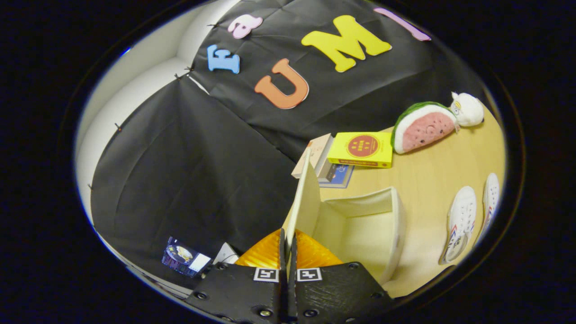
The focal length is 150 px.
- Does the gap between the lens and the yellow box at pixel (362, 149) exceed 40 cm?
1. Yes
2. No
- 1
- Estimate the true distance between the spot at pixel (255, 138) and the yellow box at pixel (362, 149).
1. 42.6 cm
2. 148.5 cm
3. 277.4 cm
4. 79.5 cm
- 4
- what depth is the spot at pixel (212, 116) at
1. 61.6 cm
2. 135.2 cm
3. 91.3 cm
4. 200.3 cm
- 3
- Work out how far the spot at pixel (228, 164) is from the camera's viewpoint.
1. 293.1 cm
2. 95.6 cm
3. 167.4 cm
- 2
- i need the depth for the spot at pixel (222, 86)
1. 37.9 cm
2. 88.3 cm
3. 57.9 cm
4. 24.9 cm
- 2
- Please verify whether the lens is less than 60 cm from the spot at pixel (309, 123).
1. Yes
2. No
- 2
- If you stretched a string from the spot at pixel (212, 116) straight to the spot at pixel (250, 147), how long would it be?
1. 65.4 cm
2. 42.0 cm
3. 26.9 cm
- 2
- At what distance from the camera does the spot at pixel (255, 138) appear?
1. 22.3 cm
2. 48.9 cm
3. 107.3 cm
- 3
